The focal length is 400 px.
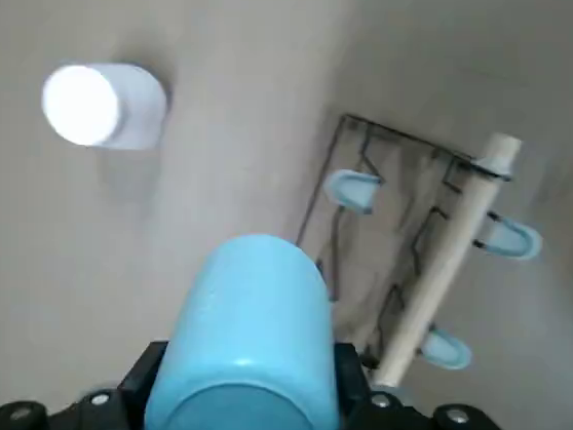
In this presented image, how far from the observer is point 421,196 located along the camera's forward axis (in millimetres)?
374

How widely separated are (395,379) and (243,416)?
0.140 m

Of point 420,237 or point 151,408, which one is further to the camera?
point 420,237

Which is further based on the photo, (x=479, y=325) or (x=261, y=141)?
(x=479, y=325)

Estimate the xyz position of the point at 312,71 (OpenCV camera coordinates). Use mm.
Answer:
(22, -125, 351)

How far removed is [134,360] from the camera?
432 millimetres

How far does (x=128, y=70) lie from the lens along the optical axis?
12.81 inches

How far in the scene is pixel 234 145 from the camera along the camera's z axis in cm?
37.0

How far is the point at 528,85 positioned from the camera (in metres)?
0.345

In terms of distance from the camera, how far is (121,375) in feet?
1.438

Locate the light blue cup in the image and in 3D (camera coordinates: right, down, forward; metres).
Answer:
(241, 346), at (-0.013, 0.037, 0.111)

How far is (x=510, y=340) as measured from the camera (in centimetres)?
40.4

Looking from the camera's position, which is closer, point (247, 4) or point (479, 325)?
point (247, 4)

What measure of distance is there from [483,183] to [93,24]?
343 mm

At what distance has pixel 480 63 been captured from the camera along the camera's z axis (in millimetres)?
343

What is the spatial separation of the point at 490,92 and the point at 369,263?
0.184 meters

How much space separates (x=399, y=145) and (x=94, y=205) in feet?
0.981

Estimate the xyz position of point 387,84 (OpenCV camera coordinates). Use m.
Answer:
(0.087, -0.113, 0.351)
